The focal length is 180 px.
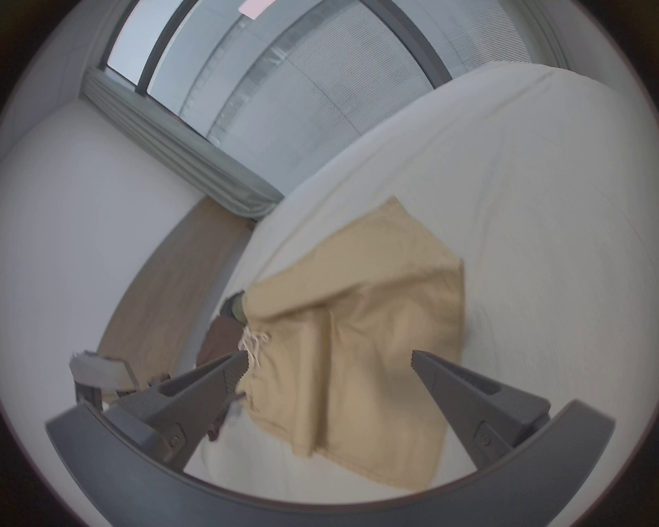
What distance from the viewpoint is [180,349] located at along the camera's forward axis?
677 mm

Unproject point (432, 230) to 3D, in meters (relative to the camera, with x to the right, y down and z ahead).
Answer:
(0.148, -0.048, 0.231)

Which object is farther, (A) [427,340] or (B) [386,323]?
(B) [386,323]

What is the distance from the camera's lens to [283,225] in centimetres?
78.2

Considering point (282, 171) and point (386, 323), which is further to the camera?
point (282, 171)

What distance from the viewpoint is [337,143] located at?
1013 mm

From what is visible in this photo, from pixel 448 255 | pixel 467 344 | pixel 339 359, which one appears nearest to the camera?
pixel 467 344

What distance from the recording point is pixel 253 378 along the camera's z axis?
331 mm

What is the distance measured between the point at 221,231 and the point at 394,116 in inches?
49.50

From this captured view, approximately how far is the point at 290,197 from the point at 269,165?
13.37 inches

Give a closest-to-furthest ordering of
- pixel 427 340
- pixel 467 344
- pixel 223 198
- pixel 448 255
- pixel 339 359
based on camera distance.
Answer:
pixel 467 344, pixel 427 340, pixel 448 255, pixel 339 359, pixel 223 198

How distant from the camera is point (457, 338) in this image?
141mm

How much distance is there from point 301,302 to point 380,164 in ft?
1.45

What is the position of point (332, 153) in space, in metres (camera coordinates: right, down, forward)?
(0.026, -0.732, 1.060)

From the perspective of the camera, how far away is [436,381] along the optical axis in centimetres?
6.7

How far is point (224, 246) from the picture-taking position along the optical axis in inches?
43.01

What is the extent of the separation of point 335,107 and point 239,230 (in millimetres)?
1047

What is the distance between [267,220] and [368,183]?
88.1cm

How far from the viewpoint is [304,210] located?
2.251 ft

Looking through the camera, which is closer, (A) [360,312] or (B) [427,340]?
(B) [427,340]

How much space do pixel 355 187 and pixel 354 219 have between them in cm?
15.7

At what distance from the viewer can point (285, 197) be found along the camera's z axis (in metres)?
1.21

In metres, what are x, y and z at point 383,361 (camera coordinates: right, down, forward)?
(0.062, 0.111, 0.182)
